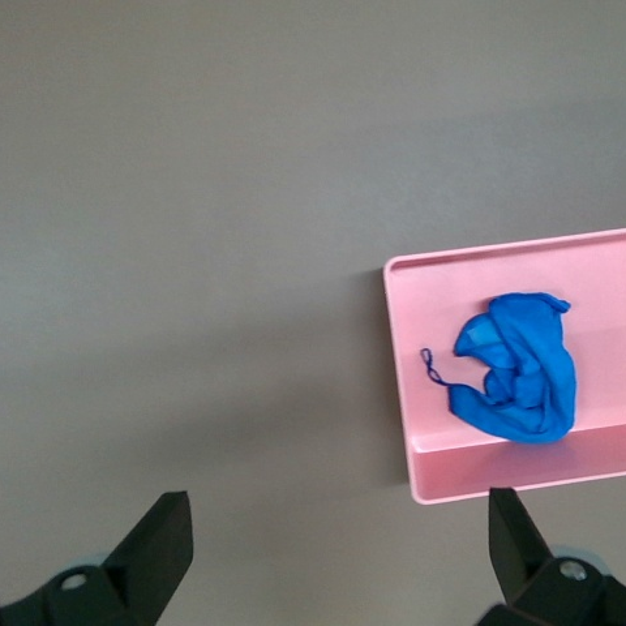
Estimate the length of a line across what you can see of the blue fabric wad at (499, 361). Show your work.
Real size ≈ 15.8 cm
Opposite edges: (499, 296), (499, 436)
Size in pixels = 436 - 296 = 140 px
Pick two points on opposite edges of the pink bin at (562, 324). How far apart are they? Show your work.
Real size ≈ 25.8 cm
Opposite edges: (552, 238), (582, 480)
Size in pixels = √((582 - 552)² + (480 - 238)²) = 244 px
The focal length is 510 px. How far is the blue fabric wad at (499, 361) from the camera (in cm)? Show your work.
Depth = focal length · real size / size in pixels = 510 · 15.8 / 140 = 57.6 cm
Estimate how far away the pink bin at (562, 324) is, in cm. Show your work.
Depth = focal length · real size / size in pixels = 510 · 25.8 / 244 = 53.9 cm
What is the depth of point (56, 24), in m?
0.521
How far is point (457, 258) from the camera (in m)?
0.561
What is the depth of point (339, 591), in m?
0.609
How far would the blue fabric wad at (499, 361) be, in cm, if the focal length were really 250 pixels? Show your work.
Depth = focal length · real size / size in pixels = 250 · 15.8 / 140 = 28.2 cm
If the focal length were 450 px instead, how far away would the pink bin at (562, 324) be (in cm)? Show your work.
Depth = focal length · real size / size in pixels = 450 · 25.8 / 244 = 47.6 cm
